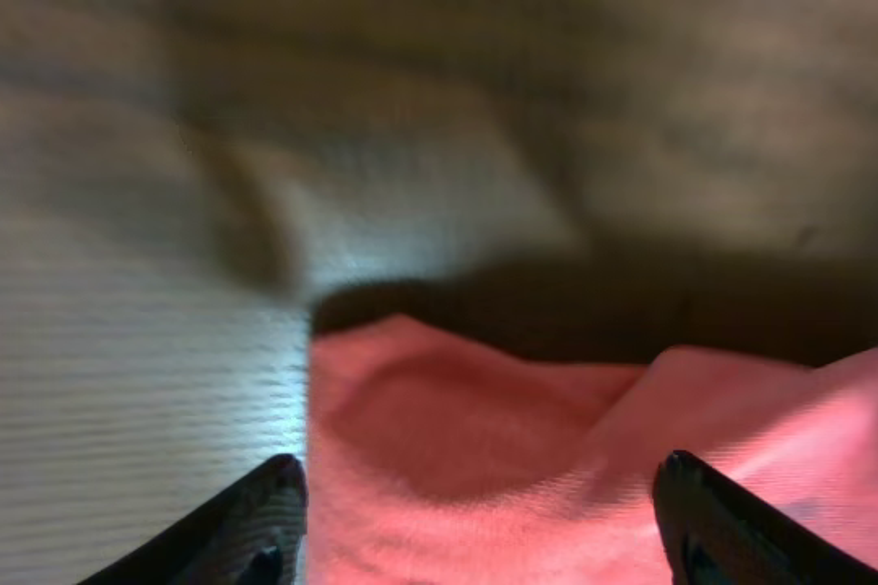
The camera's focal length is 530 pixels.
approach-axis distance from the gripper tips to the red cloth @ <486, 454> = 0.7 in
